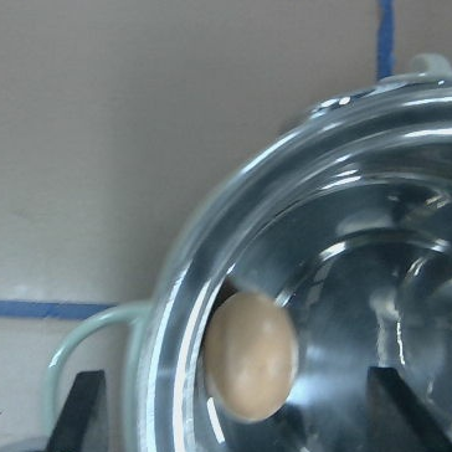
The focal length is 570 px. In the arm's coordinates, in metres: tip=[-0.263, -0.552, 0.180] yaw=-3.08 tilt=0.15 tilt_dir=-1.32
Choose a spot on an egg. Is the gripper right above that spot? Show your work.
Egg: at (251, 353)
Spot straight below the gripper: (223, 326)
Gap right in the image: about 0.012 m
Gap up in the image: about -0.012 m
Image right, in the arm's axes = (cos(yaw), sin(yaw)) = (cos(-3.08), sin(-3.08)) = (-0.998, -0.062)
Image up, in the arm's axes = (-sin(yaw), cos(yaw)) = (0.062, -0.998)
Move = gap right * image right + gap up * image up = 0.012 * (-0.998, -0.062) + (-0.012) * (0.062, -0.998) = (-0.013, 0.011) m
Target = tip + move = (-0.263, -0.552) + (-0.013, 0.011) = (-0.276, -0.541) m
Length of the move = sqrt((-0.013)^2 + 0.011^2) = 0.017 m
Lined up (within 0.02 m)? 0.017 < 0.02, so yes
